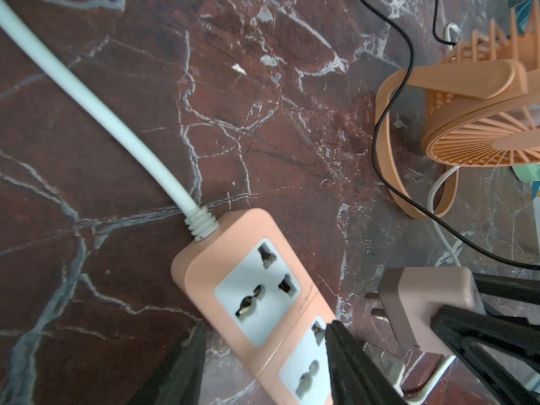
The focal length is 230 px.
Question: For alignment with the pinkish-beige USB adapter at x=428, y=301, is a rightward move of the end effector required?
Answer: yes

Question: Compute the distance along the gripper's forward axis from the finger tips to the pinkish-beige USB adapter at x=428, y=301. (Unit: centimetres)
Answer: 2.4

